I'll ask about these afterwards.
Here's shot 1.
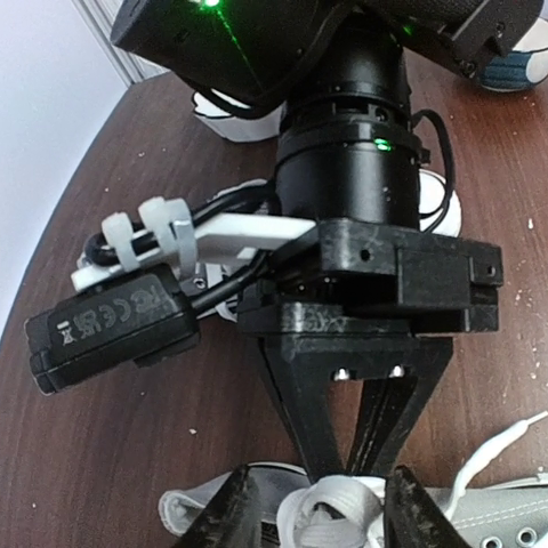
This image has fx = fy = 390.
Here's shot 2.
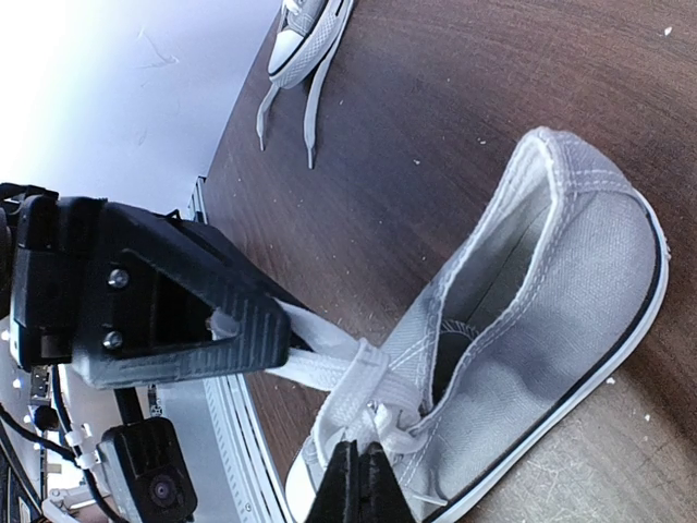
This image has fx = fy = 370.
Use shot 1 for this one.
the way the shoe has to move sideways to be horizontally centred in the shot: left.
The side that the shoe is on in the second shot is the right.
